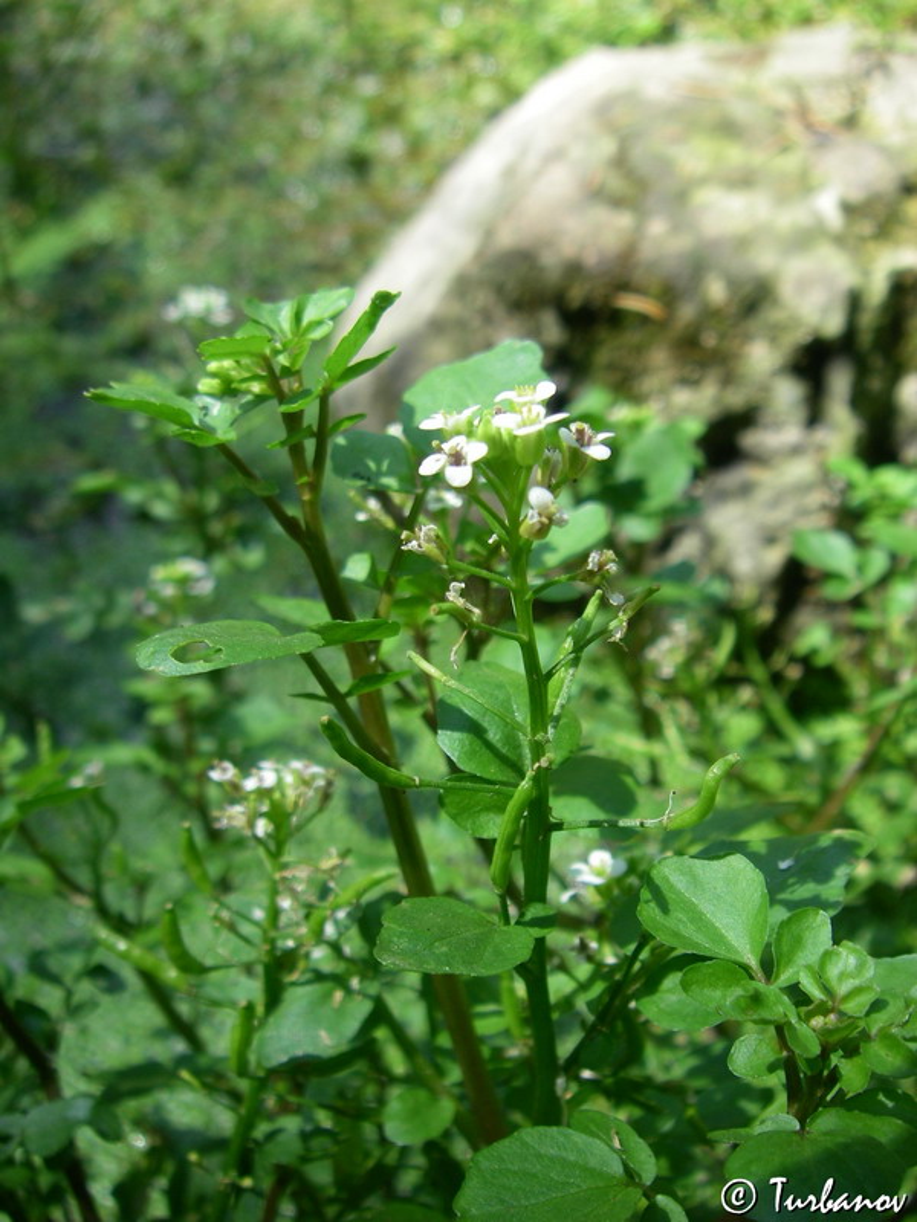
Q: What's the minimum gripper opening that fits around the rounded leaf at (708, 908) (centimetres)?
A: 1.3cm.
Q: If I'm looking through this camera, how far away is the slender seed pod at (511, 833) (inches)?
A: 6.8in.
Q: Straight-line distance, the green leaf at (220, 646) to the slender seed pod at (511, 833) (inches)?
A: 1.4in.
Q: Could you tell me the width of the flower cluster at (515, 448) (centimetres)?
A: 1.9cm.
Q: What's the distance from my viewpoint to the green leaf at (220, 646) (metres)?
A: 0.164m.
